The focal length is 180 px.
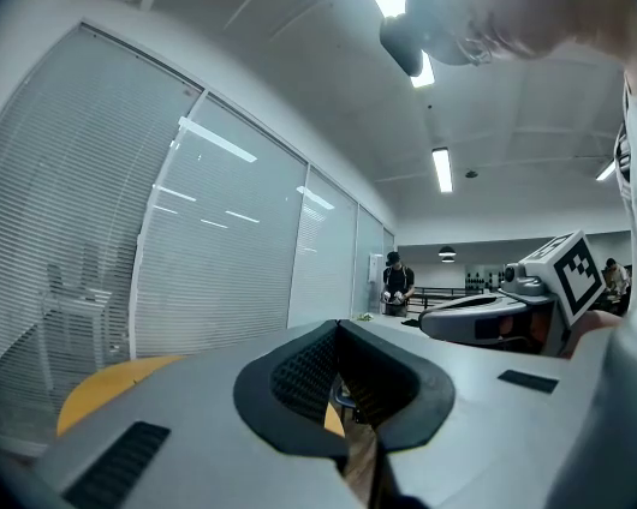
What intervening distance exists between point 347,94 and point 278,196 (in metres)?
1.97

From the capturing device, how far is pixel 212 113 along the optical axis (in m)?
1.02

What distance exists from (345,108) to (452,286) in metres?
5.15

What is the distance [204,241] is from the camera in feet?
3.58

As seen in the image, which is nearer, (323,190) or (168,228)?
(168,228)

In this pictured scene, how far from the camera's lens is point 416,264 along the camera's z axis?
5.02 metres

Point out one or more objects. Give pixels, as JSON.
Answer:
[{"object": "table", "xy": [101, 384]}]

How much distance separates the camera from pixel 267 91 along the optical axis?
4.416ft

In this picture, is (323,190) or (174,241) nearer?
(174,241)

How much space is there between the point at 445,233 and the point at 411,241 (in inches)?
32.61

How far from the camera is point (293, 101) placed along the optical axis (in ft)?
5.29

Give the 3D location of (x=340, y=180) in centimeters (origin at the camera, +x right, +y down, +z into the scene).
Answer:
(29.5, -101.0, 233.3)

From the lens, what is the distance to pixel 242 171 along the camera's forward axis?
4.167 feet

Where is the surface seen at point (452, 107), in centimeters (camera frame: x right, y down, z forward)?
(201.6, -221.9, 180.0)

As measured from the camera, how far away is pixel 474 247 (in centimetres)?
376.6

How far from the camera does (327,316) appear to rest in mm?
2096

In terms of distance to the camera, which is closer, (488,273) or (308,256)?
(308,256)

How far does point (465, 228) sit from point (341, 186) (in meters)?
3.24
